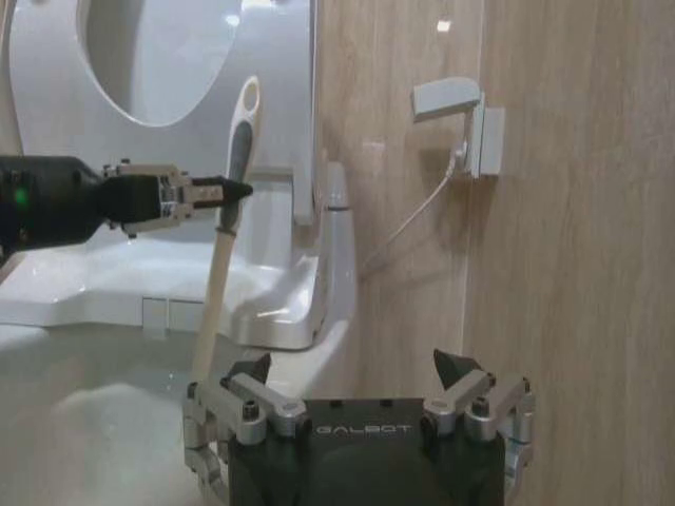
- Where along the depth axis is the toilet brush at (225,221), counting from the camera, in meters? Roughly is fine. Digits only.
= 0.32
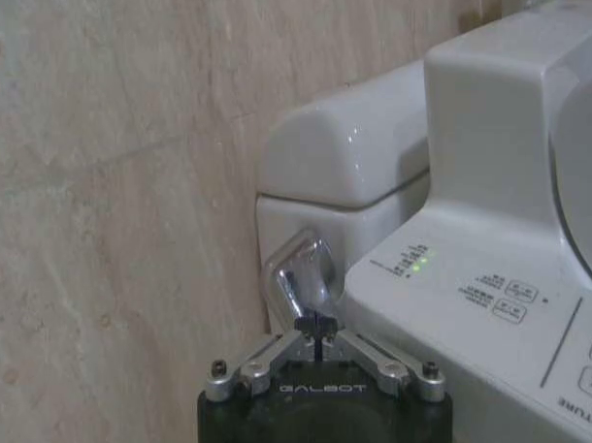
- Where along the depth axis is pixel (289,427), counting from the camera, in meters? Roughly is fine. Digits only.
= 0.11
